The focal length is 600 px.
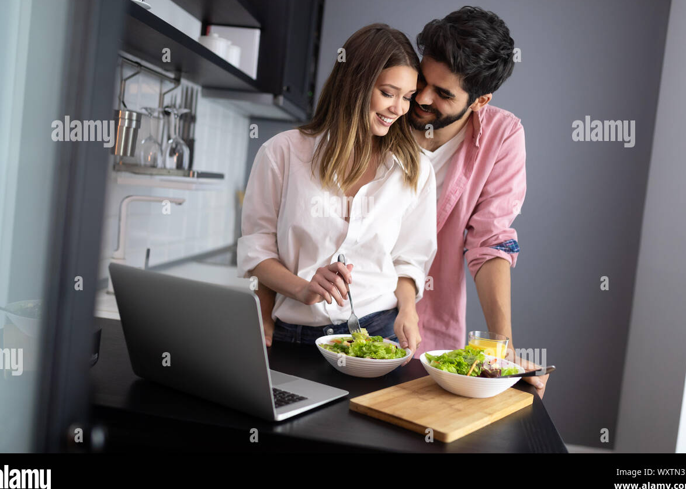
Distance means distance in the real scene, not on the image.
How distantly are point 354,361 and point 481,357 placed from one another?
23 centimetres

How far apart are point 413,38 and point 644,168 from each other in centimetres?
126

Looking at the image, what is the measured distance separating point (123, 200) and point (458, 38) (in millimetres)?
1357

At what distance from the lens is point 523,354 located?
113 inches

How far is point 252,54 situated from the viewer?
8.66ft

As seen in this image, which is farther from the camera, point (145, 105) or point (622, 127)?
point (622, 127)

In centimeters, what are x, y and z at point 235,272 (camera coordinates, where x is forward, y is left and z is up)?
(293, 53, -14)

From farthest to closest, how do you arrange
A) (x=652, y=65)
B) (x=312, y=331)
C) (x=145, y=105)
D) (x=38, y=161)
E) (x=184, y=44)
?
(x=652, y=65) → (x=145, y=105) → (x=184, y=44) → (x=312, y=331) → (x=38, y=161)

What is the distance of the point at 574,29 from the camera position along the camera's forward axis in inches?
109

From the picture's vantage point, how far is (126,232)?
2307 mm

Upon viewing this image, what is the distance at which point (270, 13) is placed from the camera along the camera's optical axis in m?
2.68

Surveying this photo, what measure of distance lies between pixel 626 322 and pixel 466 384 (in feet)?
6.94

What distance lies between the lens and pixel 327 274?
1.16m

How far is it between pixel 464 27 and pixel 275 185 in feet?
2.16

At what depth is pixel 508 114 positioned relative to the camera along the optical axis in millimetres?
1841

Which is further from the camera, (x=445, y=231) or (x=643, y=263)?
(x=643, y=263)

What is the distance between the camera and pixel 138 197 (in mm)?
2241

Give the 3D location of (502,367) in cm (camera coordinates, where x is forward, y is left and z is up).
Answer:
(111, -30, -23)

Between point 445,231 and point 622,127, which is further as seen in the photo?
point 622,127

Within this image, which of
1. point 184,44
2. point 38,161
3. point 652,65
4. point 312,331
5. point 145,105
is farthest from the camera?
point 652,65

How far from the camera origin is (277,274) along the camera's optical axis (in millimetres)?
1333

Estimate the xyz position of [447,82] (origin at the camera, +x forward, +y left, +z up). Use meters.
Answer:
(1.55, -0.27, 0.42)

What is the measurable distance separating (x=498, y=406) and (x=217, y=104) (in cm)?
240
